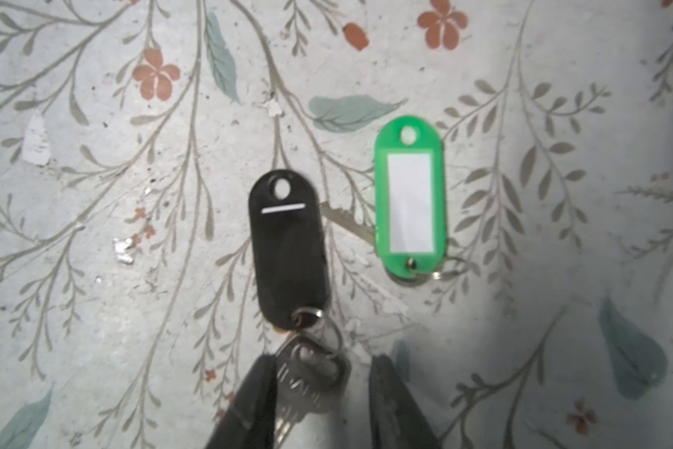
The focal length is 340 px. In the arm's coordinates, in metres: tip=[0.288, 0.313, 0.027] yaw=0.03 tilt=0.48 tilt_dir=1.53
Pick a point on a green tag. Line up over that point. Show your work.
Green tag: pixel (409, 162)
Where the gripper would land: (319, 342)
Error right in the image ≈ 0.030 m
Error up in the image ≈ 0.056 m
Image right, in the arm's axes = (cos(yaw), sin(yaw)) = (cos(0.03), sin(0.03)) = (1.000, 0.030)
Image up, in the arm's axes = (-sin(yaw), cos(yaw)) = (-0.030, 1.000)
Move = error right × image right + error up × image up = 0.030 × (1.000, 0.030) + 0.056 × (-0.030, 1.000) = (0.028, 0.057) m
Target = tip + move = (0.288, 0.313) + (0.028, 0.057) = (0.316, 0.370) m
Distance to move = √(0.028² + 0.057²) = 0.064 m
Lined up before moving (within 0.02 m)? 0.064 ≥ 0.02, so no
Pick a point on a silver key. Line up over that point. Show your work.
Silver key: pixel (310, 368)
Where the gripper would land: (319, 342)
Error right in the image ≈ -0.002 m
Error up in the image ≈ -0.008 m
Image right, in the arm's axes = (cos(yaw), sin(yaw)) = (cos(0.03), sin(0.03)) = (1.000, 0.030)
Image up, in the arm's axes = (-sin(yaw), cos(yaw)) = (-0.030, 1.000)
Move = error right × image right + error up × image up = -0.002 × (1.000, 0.030) + (-0.008) × (-0.030, 1.000) = (-0.002, -0.008) m
Target = tip + move = (0.288, 0.313) + (-0.002, -0.008) = (0.286, 0.305) m
Distance to move = √((-0.002)² + (-0.008)²) = 0.008 m
Lined up before moving (within 0.02 m)? 0.008 < 0.02, so yes
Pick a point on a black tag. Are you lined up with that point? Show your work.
Black tag: pixel (287, 223)
Where the gripper would land: (319, 342)
Error right in the image ≈ -0.010 m
Error up in the image ≈ 0.037 m
Image right, in the arm's axes = (cos(yaw), sin(yaw)) = (cos(0.03), sin(0.03)) = (1.000, 0.030)
Image up, in the arm's axes = (-sin(yaw), cos(yaw)) = (-0.030, 1.000)
Move = error right × image right + error up × image up = -0.010 × (1.000, 0.030) + 0.037 × (-0.030, 1.000) = (-0.011, 0.037) m
Target = tip + move = (0.288, 0.313) + (-0.011, 0.037) = (0.277, 0.350) m
Distance to move = √((-0.011)² + 0.037²) = 0.039 m
Lined up (within 0.02 m)? 0.039 ≥ 0.02, so no
